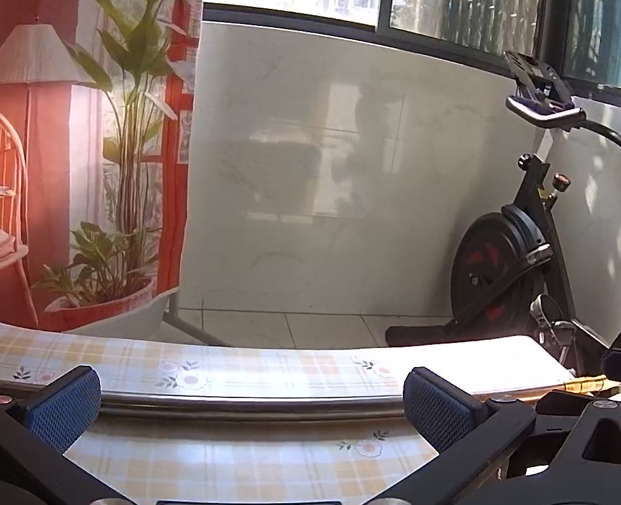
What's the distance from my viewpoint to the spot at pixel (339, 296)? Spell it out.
one hundred seventy-five centimetres
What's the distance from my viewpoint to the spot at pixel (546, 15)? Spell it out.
one hundred sixty centimetres
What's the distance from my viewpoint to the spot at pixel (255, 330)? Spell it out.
one hundred sixty-one centimetres
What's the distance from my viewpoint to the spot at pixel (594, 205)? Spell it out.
one hundred thirty-six centimetres
